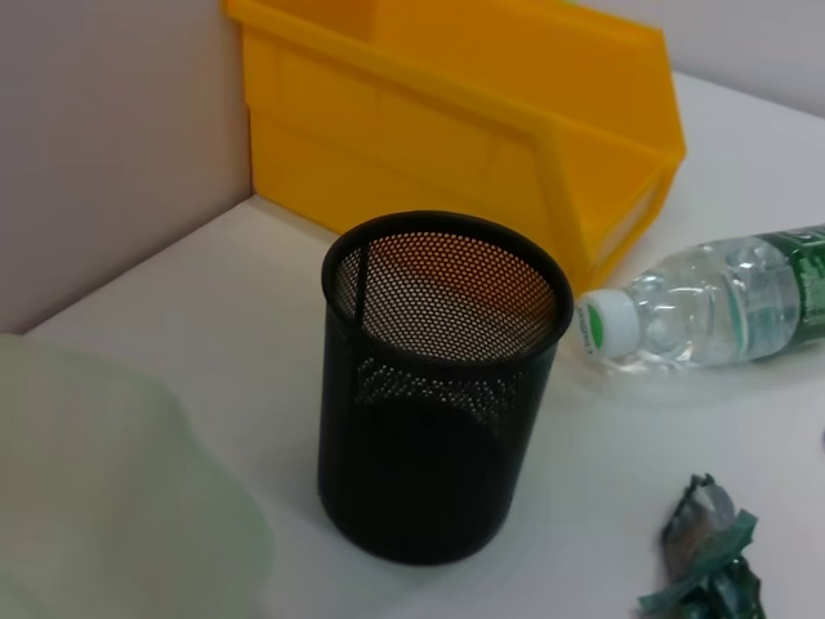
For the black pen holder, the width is 7 cm.
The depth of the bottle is 37 cm.
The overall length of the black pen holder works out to 13 cm.
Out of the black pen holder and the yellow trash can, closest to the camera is the black pen holder.
